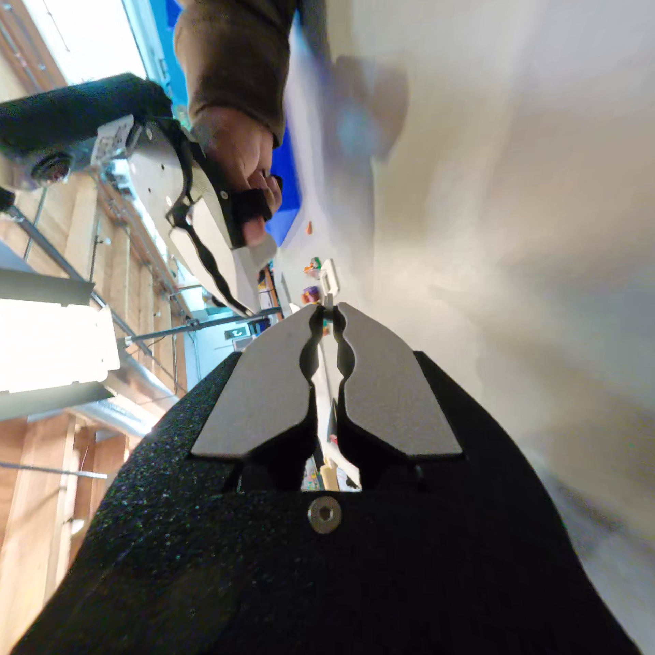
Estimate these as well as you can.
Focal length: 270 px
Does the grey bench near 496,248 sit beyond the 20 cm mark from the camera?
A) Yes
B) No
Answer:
B)
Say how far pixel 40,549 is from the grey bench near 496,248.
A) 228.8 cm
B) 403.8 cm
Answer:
B)
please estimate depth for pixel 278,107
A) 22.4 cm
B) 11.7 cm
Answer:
A)
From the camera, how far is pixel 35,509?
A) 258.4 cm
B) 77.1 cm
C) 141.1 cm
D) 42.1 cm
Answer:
A)
